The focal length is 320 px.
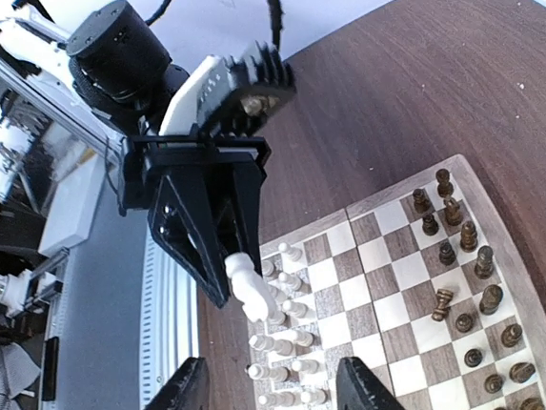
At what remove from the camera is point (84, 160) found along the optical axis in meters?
0.891

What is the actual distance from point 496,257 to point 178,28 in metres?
0.657

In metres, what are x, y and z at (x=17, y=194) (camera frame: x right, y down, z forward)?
(-2.649, -0.097, 2.632)

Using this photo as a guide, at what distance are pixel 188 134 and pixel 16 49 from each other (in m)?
0.288

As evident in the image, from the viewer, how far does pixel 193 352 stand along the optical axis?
397 mm

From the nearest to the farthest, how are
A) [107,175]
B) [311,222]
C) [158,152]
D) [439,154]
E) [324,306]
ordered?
[158,152], [324,306], [439,154], [311,222], [107,175]

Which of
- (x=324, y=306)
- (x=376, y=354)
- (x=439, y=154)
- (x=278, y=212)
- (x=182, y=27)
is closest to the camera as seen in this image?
(x=376, y=354)

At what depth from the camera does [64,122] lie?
0.685m

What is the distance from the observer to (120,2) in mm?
174

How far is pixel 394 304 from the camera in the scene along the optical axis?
27.1 cm

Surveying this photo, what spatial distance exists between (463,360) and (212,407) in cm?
28.9

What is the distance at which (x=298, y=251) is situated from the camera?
1.171ft

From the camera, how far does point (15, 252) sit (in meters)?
1.136

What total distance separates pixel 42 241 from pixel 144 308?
0.603 meters

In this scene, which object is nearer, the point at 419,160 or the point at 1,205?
the point at 419,160

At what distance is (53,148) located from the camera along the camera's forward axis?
900 mm

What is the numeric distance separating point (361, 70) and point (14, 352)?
1212 mm

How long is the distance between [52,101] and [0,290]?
0.648 metres

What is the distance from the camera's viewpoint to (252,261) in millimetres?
172

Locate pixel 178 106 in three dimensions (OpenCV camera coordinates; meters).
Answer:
(-0.052, -0.054, 0.168)

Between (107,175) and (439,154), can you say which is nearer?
(439,154)

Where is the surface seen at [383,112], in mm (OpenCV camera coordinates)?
(152, -127, 415)

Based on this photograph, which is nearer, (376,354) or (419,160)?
(376,354)
